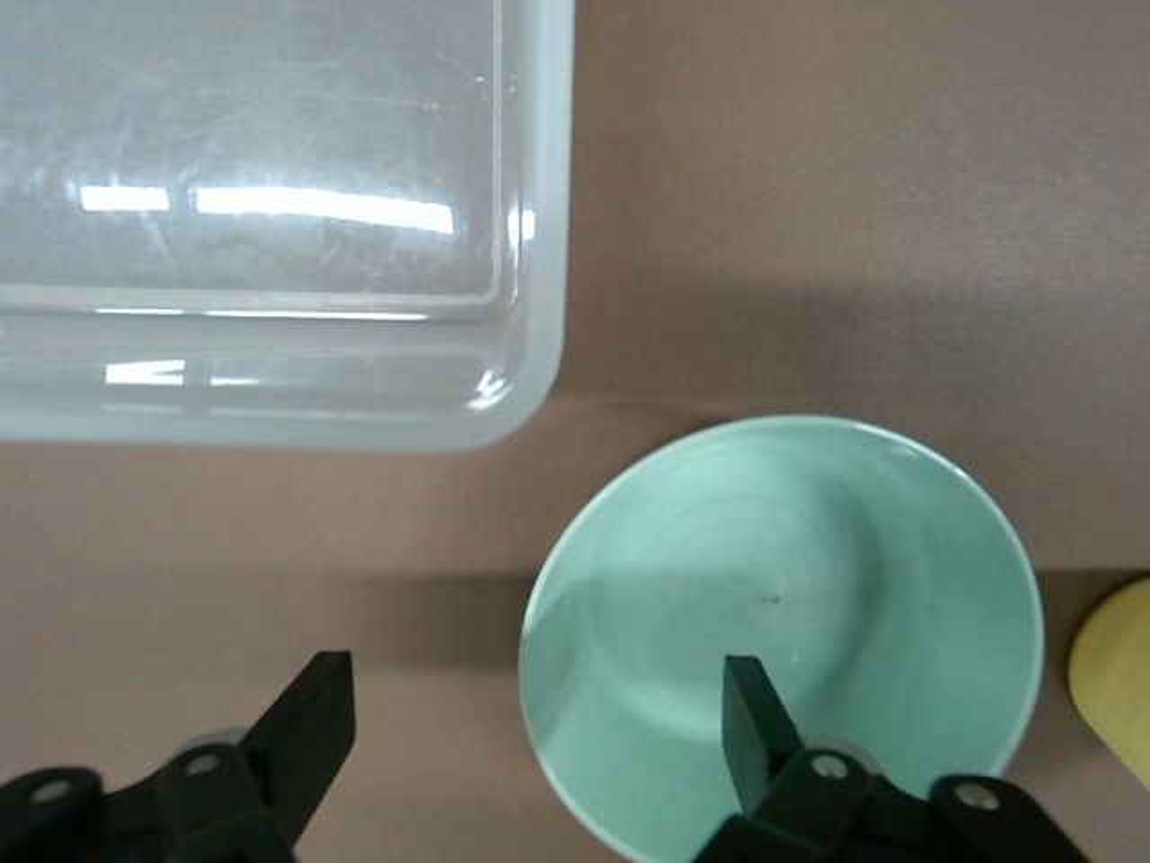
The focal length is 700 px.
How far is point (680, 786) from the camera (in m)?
0.188
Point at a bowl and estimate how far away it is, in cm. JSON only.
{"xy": [789, 594], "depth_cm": 20.1}
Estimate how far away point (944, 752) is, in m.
0.173
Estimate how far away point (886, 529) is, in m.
0.191
